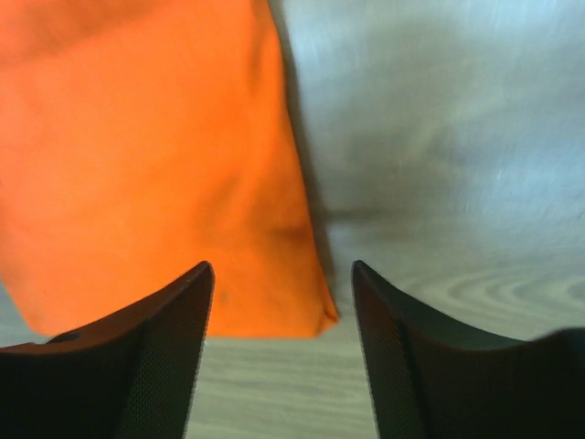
1. Has the spot at pixel [186, 91] got more than 7 cm of space between it and the camera? Write 1 for yes and 0 for no.
1
2. How distant is the spot at pixel [156, 347] from the spot at pixel [17, 257], in cm?
Around 21 cm
3. Say the depth of the spot at pixel [17, 257]. I need it in cm.
Around 24 cm
4. Please tell me the depth of the spot at pixel [241, 251] as seen from the camera. I need it in cm.
Around 19 cm
